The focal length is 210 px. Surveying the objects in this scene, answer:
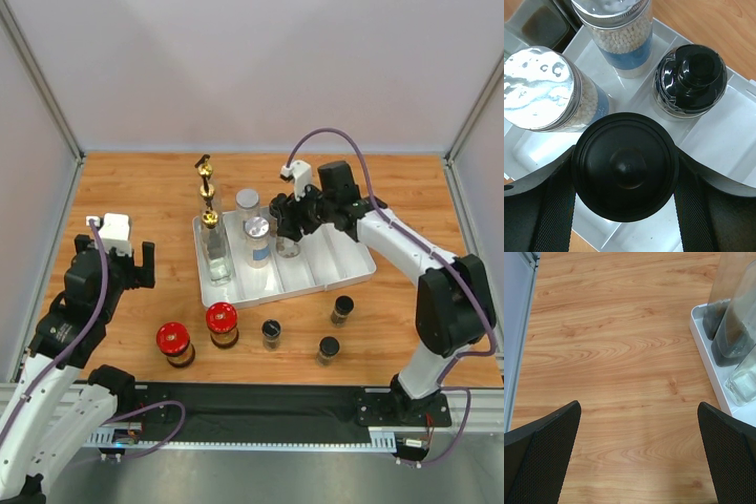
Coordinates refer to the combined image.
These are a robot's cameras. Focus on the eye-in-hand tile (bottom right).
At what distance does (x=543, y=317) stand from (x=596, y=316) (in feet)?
0.430

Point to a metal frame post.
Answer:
(521,336)

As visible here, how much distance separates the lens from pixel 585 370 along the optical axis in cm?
42.6

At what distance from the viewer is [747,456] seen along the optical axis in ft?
0.259

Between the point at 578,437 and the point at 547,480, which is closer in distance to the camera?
the point at 547,480

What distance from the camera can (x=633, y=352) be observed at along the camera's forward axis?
0.423 meters

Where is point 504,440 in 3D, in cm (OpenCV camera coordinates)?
(-4.9, 2.5, 8.2)

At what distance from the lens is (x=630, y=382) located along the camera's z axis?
40.1 centimetres

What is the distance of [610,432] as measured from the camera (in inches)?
14.68

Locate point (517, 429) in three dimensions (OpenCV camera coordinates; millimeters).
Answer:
(-52, 24, 97)

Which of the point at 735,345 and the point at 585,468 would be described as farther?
the point at 585,468

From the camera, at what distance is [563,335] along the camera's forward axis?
466mm

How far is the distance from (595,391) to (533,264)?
45.9 cm

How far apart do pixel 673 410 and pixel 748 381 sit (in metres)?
0.137

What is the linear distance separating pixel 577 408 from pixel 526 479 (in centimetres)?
6.9

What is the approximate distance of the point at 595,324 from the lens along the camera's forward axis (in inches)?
18.18

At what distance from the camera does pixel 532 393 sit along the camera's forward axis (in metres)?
0.427

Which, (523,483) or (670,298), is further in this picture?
(670,298)

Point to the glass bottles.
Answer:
[752, 330]
